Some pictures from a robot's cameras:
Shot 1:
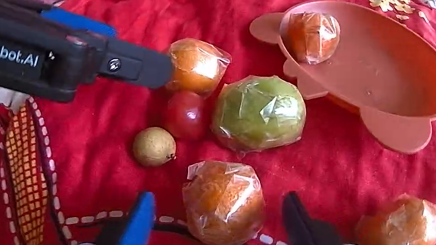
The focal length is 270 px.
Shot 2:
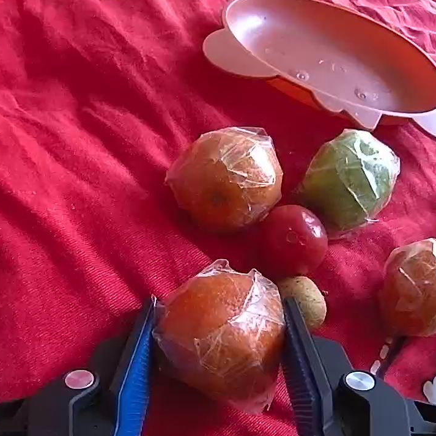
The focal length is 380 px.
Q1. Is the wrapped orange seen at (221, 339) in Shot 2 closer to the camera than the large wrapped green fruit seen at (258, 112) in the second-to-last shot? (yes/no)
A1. Yes

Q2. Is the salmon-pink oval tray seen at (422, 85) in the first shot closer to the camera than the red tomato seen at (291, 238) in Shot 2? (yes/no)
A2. No

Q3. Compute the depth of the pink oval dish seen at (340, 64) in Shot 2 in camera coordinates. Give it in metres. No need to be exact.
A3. Approximately 0.24 m

